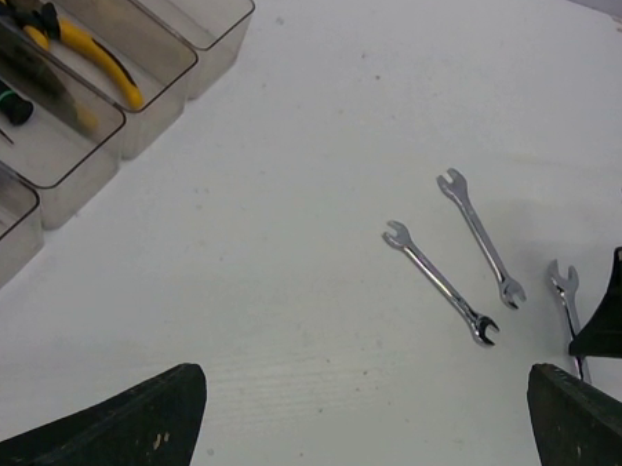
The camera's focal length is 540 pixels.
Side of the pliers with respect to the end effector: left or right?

left

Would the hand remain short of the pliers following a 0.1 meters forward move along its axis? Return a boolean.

true

